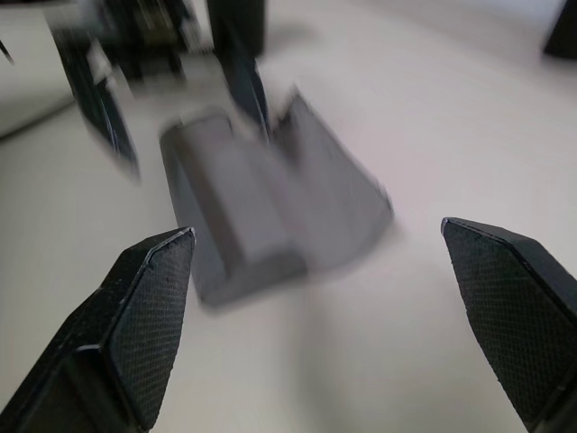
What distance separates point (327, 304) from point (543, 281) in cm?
13.0

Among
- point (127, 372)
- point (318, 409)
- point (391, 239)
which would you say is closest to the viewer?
point (127, 372)

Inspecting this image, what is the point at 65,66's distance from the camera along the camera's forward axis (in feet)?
0.599

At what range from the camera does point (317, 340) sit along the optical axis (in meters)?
0.173

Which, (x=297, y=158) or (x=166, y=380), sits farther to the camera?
(x=297, y=158)

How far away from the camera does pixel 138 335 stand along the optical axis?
6.4 centimetres

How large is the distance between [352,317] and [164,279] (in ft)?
0.411

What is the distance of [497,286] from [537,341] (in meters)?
0.014

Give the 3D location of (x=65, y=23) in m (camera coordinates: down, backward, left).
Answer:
(-0.103, -0.189, 0.118)

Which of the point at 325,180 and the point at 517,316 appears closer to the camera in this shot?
the point at 517,316

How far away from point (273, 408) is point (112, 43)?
0.681ft

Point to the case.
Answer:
(262,212)

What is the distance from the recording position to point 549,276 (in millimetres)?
64

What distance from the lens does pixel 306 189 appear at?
0.242 meters

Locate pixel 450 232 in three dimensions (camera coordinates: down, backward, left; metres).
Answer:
(0.004, -0.097, -0.045)

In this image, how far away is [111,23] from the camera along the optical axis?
0.629 ft

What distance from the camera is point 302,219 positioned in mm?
226

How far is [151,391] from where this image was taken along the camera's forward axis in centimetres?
6.8
